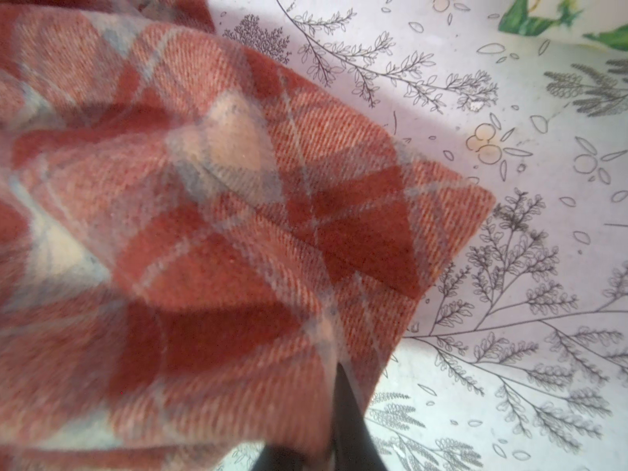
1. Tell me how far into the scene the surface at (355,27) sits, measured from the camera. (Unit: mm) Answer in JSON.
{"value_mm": 135}
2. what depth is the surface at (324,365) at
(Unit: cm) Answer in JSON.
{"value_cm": 8.5}
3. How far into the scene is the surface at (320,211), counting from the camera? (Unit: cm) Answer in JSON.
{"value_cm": 12.0}
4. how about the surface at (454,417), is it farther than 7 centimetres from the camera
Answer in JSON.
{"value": true}
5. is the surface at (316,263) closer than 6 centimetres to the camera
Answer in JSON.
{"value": false}
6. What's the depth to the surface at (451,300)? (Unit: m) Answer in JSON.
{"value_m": 0.126}
